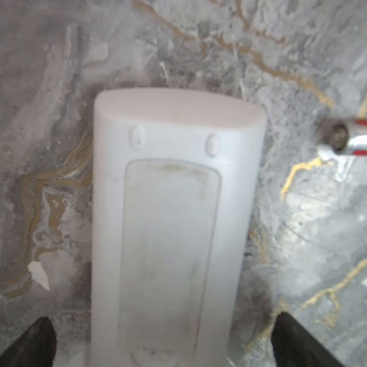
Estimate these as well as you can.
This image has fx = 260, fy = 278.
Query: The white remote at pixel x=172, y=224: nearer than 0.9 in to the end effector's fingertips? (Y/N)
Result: N
